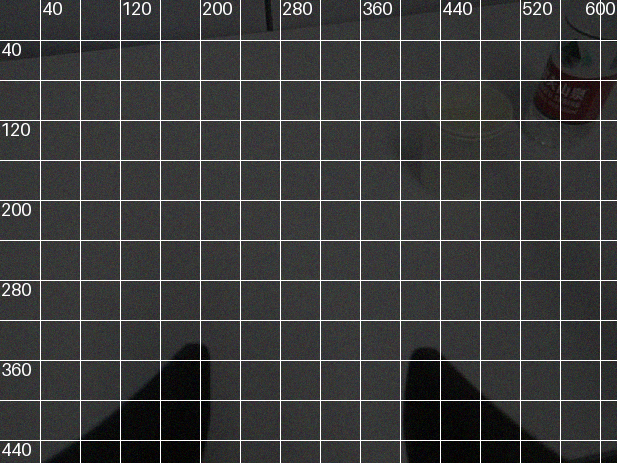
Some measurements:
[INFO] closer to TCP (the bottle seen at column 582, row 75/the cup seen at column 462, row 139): The cup
